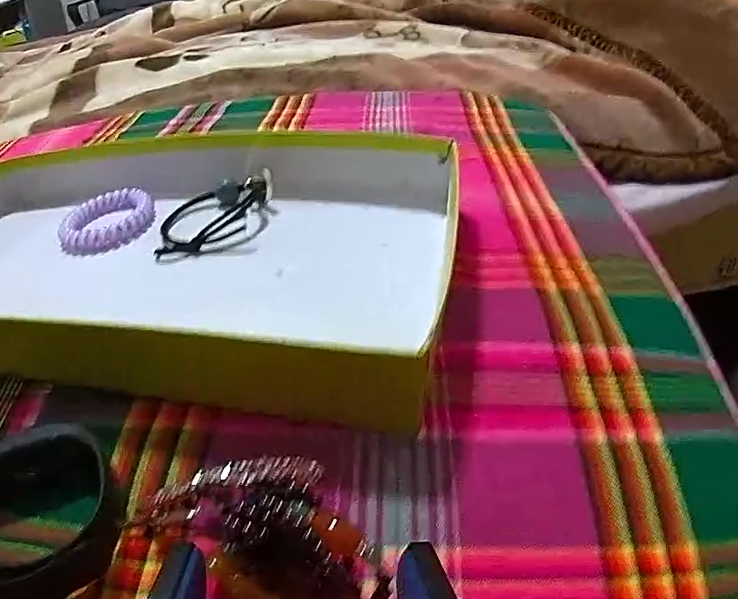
The picture puts the point at (630,316) at a depth of 20.8 centimeters.
From where the picture was taken, the point at (631,462) is about 15.3 centimeters away.
The point at (531,110) appears at a camera distance of 40.8 centimeters.
Checking the point at (110,123) against the point at (51,32), the one with less depth is the point at (110,123).
The distance of the point at (514,126) from the point at (631,462) is about 28.1 centimeters.
